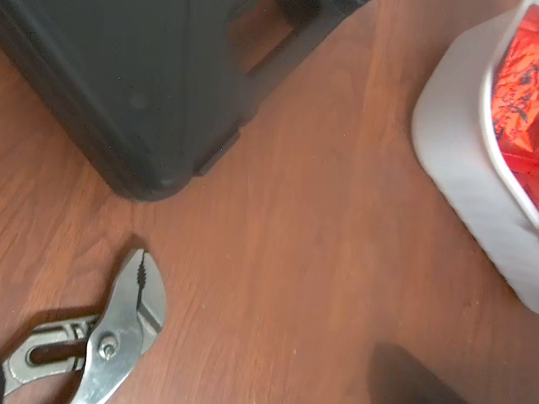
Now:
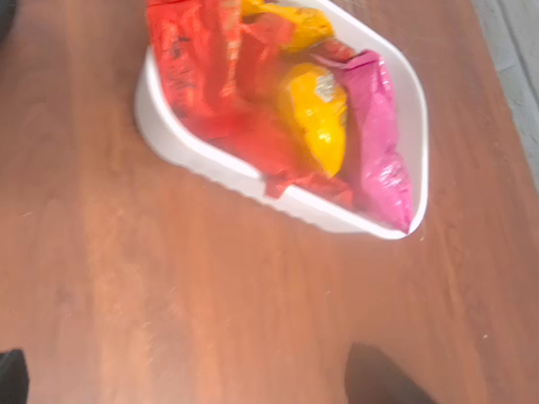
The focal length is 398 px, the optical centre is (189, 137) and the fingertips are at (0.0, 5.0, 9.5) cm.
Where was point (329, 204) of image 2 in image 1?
out of view
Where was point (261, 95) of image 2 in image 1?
out of view
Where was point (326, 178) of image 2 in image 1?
out of view
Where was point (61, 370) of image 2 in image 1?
[301, 302]
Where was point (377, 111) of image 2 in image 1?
out of view
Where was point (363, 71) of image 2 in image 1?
out of view
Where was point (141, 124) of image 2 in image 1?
[417, 126]
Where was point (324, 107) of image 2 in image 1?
out of view
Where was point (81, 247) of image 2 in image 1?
[342, 207]
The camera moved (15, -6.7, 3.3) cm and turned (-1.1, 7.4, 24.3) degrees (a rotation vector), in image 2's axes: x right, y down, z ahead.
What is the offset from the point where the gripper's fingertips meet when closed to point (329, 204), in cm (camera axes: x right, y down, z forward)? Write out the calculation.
Same point in image 1: out of view, so can't triangulate
Estimated depth ≈ 27.3 cm
Right of the camera ≈ 9.6 cm
Down from the camera ≈ 4.3 cm
From the fingertips = (right, down, depth) - fingertips = (9.6, 4.3, 27.3) - (0.0, 5.0, 9.5) = (9.6, -0.7, 17.8) cm
Between the fingers? no
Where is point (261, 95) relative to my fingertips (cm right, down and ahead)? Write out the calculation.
Same point in image 1: out of view, so can't triangulate
Estimated depth ≈ 25.3 cm
Right of the camera ≈ 4.6 cm
Down from the camera ≈ -2.5 cm
From the fingertips = (right, down, depth) - fingertips = (4.6, -2.5, 25.3) - (0.0, 5.0, 9.5) = (4.6, -7.5, 15.8) cm
Between the fingers? no
